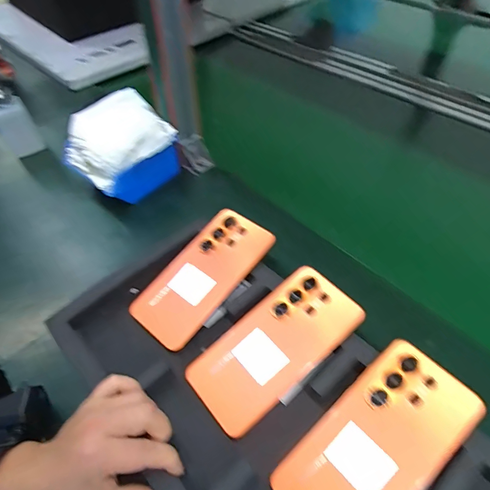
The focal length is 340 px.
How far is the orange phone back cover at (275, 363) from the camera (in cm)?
32.9
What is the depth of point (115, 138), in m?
0.443
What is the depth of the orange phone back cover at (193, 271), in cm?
38.3
